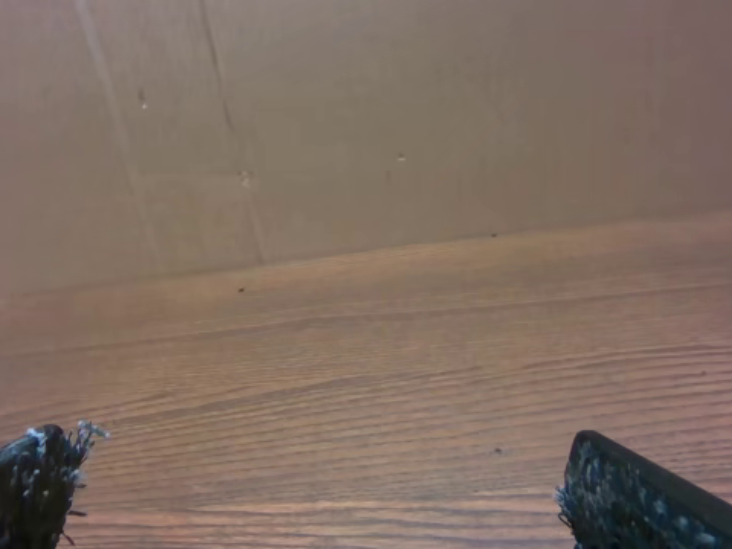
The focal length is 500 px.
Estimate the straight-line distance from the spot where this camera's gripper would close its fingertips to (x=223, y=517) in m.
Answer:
0.25

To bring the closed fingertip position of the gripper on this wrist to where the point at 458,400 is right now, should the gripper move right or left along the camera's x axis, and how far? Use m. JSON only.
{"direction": "right", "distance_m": 0.075}

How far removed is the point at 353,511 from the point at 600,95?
19.68 inches

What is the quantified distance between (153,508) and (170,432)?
0.236ft

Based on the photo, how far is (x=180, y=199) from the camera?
0.61 m

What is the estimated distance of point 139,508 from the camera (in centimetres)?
31.4

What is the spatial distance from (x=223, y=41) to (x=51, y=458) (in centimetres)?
54.9

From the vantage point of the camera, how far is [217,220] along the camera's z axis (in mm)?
623

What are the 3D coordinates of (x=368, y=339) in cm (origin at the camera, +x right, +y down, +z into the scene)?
(0.1, 5.9, 45.7)

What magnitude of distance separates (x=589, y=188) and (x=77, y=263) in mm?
667

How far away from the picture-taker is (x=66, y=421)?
40.2 centimetres

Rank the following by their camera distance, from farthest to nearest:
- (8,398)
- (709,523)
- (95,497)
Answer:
(8,398) → (95,497) → (709,523)

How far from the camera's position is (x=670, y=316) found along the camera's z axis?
1.399 ft

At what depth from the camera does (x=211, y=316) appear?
1.753ft

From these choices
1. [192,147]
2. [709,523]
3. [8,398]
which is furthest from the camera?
[192,147]

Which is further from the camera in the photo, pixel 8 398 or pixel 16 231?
pixel 16 231

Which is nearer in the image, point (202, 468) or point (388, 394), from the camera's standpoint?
point (202, 468)

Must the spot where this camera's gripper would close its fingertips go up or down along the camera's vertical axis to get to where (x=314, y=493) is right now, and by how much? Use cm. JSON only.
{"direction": "down", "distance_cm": 10.3}

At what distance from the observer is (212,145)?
0.58m

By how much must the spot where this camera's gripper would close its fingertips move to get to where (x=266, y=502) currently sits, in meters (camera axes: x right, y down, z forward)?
(-0.056, 0.110, 0.213)

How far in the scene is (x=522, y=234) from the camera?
0.61 m

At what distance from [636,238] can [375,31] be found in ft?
1.18

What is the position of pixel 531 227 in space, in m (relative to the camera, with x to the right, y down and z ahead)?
(0.201, -0.057, 0.621)

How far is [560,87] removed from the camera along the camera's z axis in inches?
21.77

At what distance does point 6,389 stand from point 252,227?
1.044 ft

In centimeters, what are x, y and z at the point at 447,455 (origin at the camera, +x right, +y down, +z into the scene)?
(5.2, 11.7, 32.5)

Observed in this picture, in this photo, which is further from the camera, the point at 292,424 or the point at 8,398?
the point at 8,398
